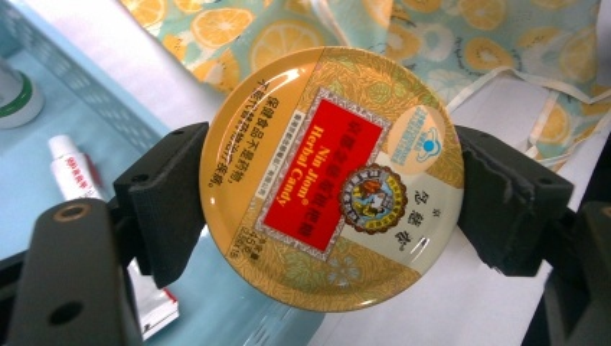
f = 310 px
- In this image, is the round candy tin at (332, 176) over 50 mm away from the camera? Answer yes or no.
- yes
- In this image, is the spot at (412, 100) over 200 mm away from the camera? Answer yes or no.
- no
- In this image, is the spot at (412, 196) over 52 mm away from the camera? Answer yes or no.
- yes
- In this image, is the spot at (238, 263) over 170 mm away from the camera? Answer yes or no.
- no
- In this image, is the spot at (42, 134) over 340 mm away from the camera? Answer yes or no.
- no
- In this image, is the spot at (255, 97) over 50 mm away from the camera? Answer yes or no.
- yes
